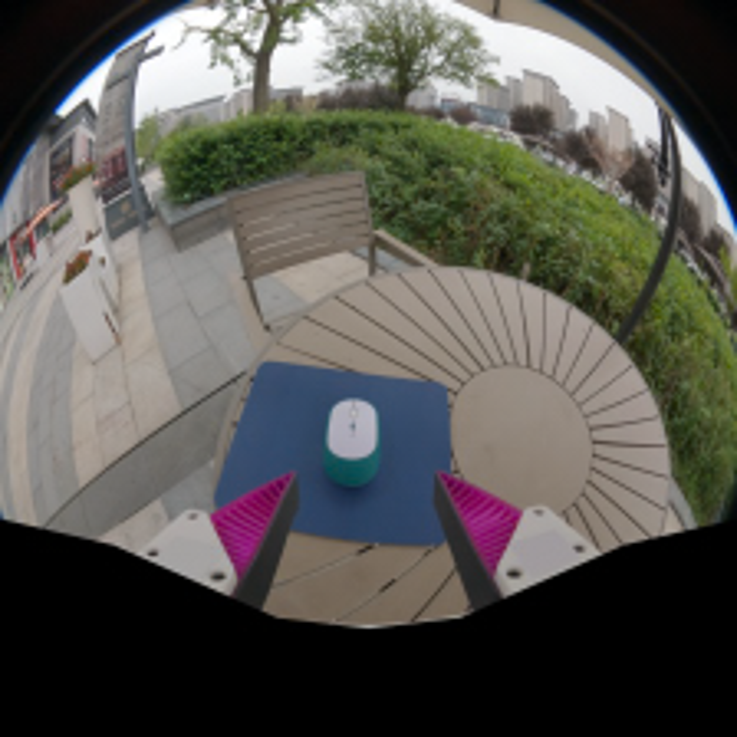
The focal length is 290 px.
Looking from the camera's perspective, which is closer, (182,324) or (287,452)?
(287,452)

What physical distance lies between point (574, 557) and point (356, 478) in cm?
23.4

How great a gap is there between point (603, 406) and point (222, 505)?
1.886ft

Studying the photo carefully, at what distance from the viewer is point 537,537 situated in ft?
0.246

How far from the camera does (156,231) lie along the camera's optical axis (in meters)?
2.551

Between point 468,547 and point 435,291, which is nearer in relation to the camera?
point 468,547

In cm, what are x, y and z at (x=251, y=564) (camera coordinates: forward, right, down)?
(7.2, -3.9, 6.5)

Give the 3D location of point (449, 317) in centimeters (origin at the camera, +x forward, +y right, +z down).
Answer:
(47.1, 13.6, -8.5)

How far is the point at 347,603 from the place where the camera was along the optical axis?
20.5cm

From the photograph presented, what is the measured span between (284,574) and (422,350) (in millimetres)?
346

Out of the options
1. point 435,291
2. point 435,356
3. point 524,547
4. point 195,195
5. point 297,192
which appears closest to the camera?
point 524,547

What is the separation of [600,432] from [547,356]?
0.164 meters

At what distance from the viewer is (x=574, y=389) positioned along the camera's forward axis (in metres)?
0.384

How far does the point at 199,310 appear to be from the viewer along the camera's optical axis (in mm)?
1542

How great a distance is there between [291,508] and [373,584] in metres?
0.170

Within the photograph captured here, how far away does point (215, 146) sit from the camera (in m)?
1.832

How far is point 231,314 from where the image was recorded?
4.999ft

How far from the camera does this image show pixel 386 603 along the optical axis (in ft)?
0.678

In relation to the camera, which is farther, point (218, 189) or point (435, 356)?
point (218, 189)

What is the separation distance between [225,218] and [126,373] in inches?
69.09

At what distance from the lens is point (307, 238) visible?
84.3 centimetres

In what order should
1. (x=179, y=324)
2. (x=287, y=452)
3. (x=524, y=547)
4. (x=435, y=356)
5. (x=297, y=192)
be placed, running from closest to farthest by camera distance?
(x=524, y=547) < (x=287, y=452) < (x=435, y=356) < (x=297, y=192) < (x=179, y=324)

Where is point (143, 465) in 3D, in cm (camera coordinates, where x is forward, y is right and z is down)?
(89.4, -98.1, 42.7)
